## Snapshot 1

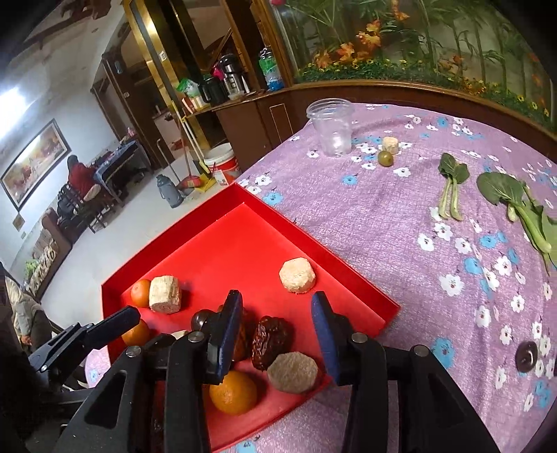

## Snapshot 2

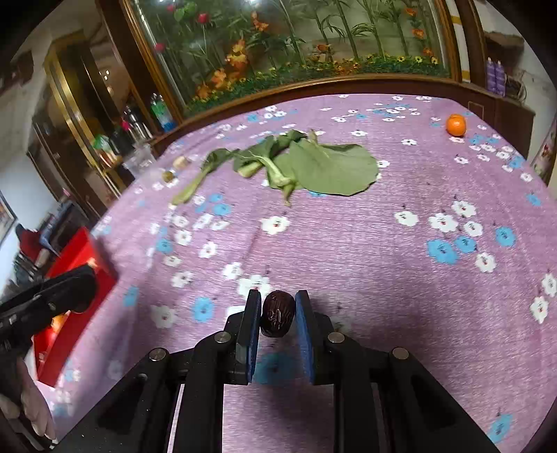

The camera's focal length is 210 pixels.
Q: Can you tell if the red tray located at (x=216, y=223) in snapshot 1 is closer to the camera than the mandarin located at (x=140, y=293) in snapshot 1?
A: No
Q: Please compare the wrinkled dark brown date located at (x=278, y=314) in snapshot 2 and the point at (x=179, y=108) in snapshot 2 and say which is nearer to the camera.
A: The wrinkled dark brown date located at (x=278, y=314) in snapshot 2
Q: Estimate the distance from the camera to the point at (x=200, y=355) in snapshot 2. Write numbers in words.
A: Sixty-seven millimetres
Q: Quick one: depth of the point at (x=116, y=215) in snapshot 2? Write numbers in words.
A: Three hundred eighty-one millimetres
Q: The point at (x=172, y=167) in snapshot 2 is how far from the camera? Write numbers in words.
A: Four hundred thirty-seven millimetres
